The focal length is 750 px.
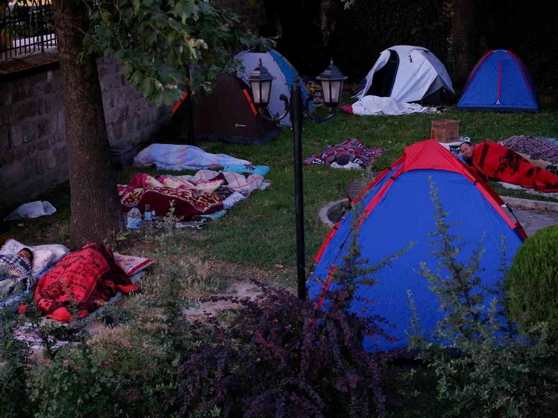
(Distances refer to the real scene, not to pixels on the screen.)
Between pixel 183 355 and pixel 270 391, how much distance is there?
67 cm

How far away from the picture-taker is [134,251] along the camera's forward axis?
277 inches

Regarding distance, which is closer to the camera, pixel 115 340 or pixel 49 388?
pixel 49 388

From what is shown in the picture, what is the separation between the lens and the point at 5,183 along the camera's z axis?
8.25 metres

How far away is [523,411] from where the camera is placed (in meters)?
3.82

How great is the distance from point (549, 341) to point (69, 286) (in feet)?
11.6

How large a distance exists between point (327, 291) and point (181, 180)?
201 inches

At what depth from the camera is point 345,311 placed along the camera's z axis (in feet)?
13.2

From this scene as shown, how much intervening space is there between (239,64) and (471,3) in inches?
391

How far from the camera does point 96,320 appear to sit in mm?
5708

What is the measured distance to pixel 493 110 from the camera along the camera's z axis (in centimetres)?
1380

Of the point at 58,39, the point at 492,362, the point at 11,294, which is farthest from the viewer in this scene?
the point at 58,39

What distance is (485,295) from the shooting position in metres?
4.88

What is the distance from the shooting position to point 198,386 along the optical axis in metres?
3.88

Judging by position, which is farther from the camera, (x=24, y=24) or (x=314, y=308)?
(x=24, y=24)

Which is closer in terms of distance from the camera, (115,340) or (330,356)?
(330,356)

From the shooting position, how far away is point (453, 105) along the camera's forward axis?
1456 centimetres

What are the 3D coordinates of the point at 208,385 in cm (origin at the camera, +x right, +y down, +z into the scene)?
(-37, 92, 390)

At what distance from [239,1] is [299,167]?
436 inches

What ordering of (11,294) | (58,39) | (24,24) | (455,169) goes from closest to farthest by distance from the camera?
(11,294), (455,169), (58,39), (24,24)

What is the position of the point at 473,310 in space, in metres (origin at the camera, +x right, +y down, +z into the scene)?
(1.02, 0.54, 3.96)

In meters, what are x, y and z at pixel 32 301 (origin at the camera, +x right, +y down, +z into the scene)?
(-1.67, 0.63, 5.09)

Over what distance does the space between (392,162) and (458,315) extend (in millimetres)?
6595
